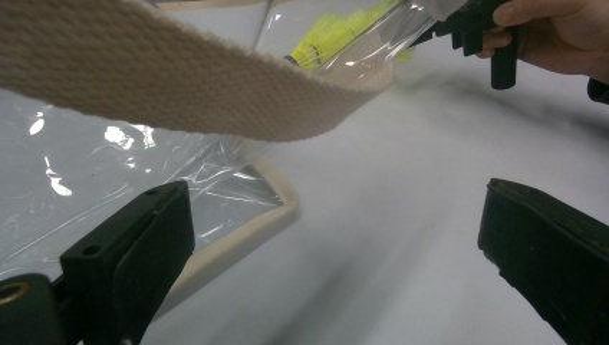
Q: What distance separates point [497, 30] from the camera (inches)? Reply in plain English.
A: From where the picture was taken, point [497, 30] is about 11.9 in away.
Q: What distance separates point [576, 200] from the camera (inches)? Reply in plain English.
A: From where the picture was taken, point [576, 200] is about 9.7 in away.
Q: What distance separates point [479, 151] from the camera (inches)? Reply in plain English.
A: From where the picture was taken, point [479, 151] is about 10.7 in away.
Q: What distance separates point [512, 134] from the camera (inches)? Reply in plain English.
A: From where the picture was taken, point [512, 134] is about 11.9 in away.
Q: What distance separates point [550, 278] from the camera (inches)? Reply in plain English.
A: From where the picture was taken, point [550, 278] is about 2.7 in away.
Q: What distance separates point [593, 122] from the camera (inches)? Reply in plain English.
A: From where the picture was taken, point [593, 122] is about 14.0 in away.
